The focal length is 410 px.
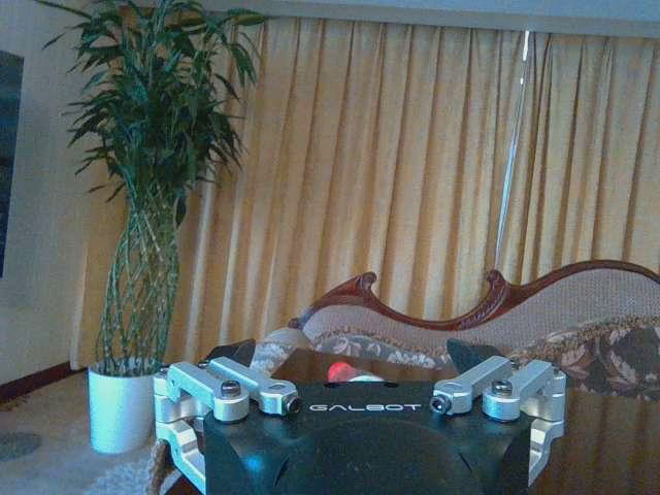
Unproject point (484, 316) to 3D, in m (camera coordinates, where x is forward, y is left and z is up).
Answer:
(1.810, -0.677, -0.281)

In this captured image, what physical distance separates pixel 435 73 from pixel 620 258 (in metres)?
1.473

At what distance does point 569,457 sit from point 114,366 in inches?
74.25

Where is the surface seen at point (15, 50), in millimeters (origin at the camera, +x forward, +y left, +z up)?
(1929, 1520, 976)

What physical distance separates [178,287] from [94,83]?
48.69 inches

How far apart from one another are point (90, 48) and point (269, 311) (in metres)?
1.575

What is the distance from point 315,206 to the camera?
240.7 cm

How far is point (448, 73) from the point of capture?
2.336 m

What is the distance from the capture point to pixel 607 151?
2.280 m

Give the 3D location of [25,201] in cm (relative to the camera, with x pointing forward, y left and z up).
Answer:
(207.1, 158.8, 26.7)

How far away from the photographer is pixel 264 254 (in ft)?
8.035

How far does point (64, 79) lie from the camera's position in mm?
2228

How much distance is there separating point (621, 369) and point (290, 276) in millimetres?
1652

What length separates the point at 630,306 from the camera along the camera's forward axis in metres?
1.669

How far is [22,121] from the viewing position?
2.012m

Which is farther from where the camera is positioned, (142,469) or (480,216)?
(480,216)

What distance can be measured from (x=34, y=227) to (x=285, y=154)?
4.637 feet

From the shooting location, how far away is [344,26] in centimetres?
239.4

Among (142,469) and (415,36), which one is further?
(415,36)

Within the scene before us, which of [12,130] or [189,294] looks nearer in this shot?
[12,130]

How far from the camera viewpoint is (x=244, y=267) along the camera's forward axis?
2.447 metres
